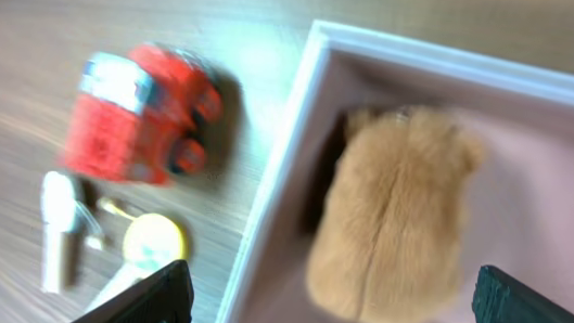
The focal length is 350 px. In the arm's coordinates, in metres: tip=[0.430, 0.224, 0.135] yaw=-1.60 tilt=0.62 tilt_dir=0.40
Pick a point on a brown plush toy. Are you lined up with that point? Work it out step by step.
Brown plush toy: at (391, 216)
Where the gripper would land if it went straight down: (374, 251)
Gap right in the picture ~ 0.007 m
Gap up in the picture ~ 0.013 m
Picture right, in the arm's axes = (cos(yaw), sin(yaw)) = (cos(-1.60), sin(-1.60)) = (-0.029, -1.000)
Picture up, in the arm's axes = (-sin(yaw), cos(yaw)) = (1.000, -0.029)
Move = gap right * picture right + gap up * picture up = 0.007 * (-0.029, -1.000) + 0.013 * (1.000, -0.029) = (0.013, -0.007) m
Goal = tip + move = (0.430, 0.224) + (0.013, -0.007) = (0.443, 0.217) m
Distance to move = sqrt(0.013**2 + (-0.007)**2) = 0.015 m
Lined up (within 0.02 m)? 0.015 < 0.02, so yes
